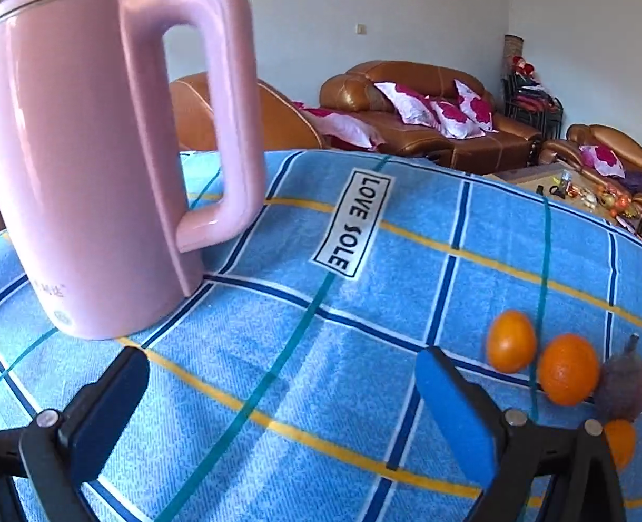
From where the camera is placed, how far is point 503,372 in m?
0.17

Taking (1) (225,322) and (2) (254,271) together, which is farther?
(2) (254,271)

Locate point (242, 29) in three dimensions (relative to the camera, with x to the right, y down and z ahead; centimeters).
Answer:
(-3.2, -10.5, 11.6)

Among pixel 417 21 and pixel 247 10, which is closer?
pixel 247 10

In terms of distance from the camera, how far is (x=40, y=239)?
0.404ft

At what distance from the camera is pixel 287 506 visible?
108 millimetres

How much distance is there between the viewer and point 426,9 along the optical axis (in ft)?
7.09

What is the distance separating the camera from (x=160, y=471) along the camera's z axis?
11.0 centimetres

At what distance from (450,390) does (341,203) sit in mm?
178

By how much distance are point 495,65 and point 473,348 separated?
421.2cm

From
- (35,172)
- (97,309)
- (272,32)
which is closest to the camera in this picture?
(35,172)

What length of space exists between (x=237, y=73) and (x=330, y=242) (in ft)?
0.45

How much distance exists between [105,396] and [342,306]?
15.2 cm

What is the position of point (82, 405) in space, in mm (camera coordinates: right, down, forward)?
(-61, 39, 61)

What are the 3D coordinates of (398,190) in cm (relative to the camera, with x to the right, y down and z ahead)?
(6.2, -5.4, 24.4)

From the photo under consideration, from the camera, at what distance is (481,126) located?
2320 millimetres

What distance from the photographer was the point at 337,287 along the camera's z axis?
8.32 inches

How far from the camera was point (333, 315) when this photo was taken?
197mm

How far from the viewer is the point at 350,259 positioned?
8.81 inches

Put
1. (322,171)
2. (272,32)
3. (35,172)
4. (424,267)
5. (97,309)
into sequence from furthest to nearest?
(272,32), (322,171), (424,267), (97,309), (35,172)

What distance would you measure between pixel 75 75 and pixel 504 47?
4.55 metres

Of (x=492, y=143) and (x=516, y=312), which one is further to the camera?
(x=492, y=143)

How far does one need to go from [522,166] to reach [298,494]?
309.6 cm
